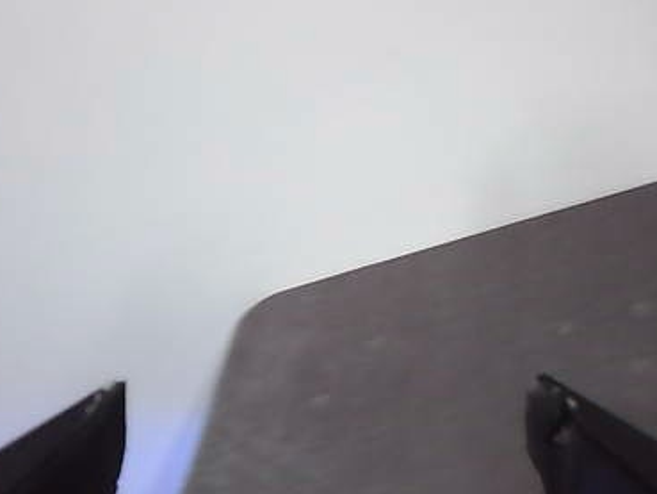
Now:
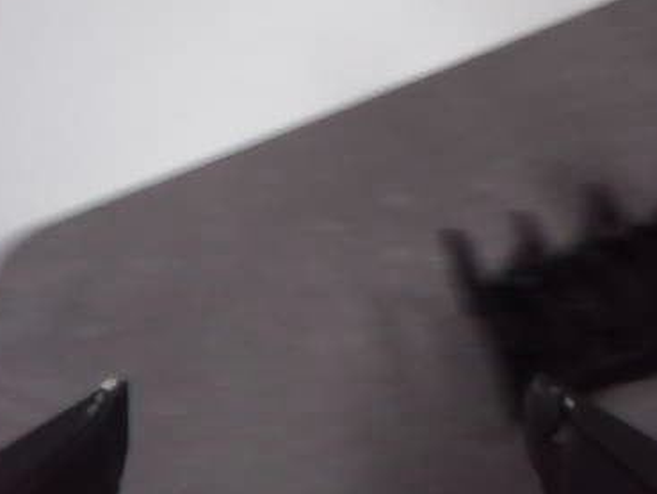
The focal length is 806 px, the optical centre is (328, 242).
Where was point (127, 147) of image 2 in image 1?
[369, 226]
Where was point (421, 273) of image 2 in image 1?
out of view
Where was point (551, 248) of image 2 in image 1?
out of view
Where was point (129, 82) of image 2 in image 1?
[377, 167]
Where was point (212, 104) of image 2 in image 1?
[454, 191]
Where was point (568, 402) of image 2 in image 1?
on the gripper
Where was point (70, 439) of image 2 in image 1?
on the gripper
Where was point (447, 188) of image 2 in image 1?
out of view
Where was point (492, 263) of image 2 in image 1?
out of view
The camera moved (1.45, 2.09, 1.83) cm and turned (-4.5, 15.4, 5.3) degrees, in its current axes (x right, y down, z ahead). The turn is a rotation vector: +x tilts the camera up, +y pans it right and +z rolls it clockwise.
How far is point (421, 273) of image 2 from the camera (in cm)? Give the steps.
Same point in image 1: out of view, so can't triangulate
Depth ≈ 65.6 cm
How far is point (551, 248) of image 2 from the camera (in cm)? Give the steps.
Same point in image 1: out of view, so can't triangulate
Depth ≈ 63.0 cm
